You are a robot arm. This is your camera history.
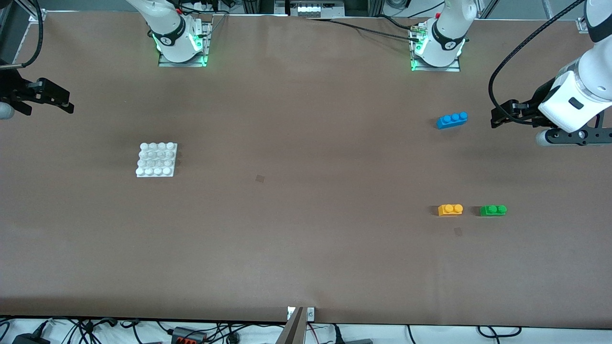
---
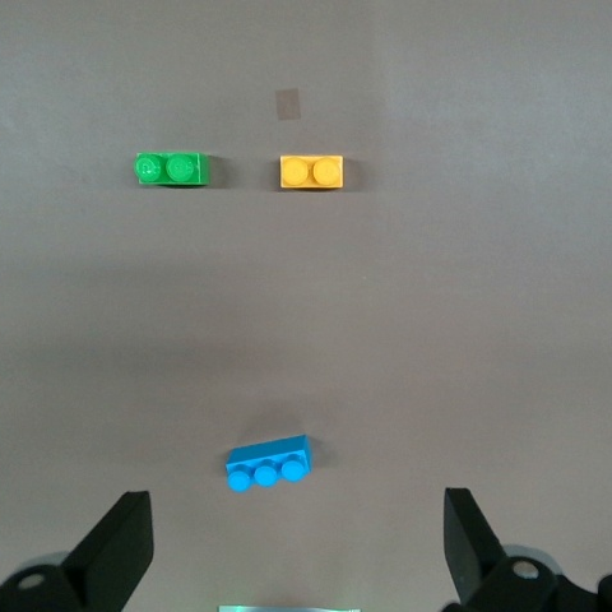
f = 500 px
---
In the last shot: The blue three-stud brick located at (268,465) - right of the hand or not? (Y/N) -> N
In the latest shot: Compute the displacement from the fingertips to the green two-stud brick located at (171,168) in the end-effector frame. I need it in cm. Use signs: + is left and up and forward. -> 14.5, 17.2, 32.8
